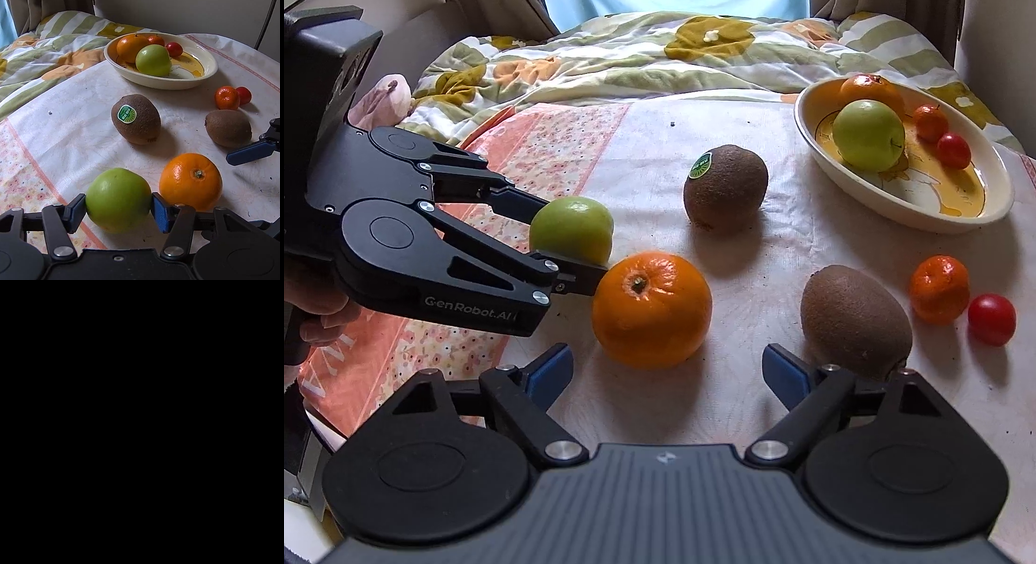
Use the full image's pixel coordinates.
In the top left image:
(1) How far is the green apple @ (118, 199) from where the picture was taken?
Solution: 123mm.
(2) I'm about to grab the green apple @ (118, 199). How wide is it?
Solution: 47mm.
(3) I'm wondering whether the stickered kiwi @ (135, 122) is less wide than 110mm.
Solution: Yep.
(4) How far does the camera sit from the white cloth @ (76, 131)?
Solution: 226mm.
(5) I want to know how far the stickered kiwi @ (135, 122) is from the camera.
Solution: 187mm.
